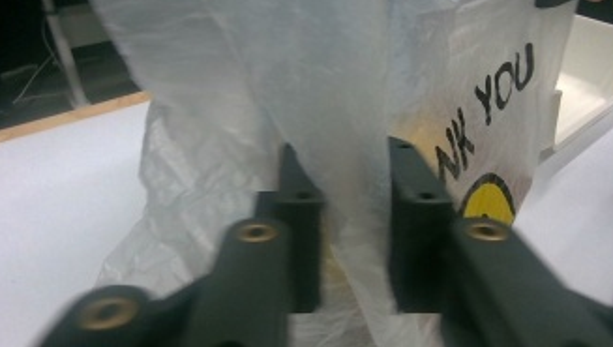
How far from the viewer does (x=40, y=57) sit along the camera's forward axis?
5.180ft

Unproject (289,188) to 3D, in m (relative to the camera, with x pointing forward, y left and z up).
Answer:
(0.092, 0.004, -0.003)

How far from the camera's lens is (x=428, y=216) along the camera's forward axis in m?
0.08

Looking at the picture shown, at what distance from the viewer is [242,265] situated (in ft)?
0.23

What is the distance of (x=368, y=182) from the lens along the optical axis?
3.87 inches

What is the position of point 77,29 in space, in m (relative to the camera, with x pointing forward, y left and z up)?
(1.546, 0.858, 0.543)

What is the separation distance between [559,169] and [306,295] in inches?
16.32

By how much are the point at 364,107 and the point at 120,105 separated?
0.46 metres

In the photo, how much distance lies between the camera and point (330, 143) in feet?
0.32

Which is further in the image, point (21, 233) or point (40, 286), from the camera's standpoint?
point (21, 233)

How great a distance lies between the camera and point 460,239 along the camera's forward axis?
0.244ft

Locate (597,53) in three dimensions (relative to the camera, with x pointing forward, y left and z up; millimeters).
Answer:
(526, -385, 159)

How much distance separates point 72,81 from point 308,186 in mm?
1796

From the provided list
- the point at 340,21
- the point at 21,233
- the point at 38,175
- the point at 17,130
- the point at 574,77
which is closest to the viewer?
the point at 340,21

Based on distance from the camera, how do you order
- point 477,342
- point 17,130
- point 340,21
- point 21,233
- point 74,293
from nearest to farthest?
1. point 477,342
2. point 340,21
3. point 74,293
4. point 21,233
5. point 17,130

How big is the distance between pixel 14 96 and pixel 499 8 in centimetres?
185.1

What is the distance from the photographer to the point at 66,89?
1669 millimetres

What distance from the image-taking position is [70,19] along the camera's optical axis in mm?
1504

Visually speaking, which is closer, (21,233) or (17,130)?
(21,233)

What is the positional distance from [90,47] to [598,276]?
1.82m

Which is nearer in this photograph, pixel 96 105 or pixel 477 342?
pixel 477 342

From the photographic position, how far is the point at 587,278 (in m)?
0.30

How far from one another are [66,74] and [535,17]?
1.72 m
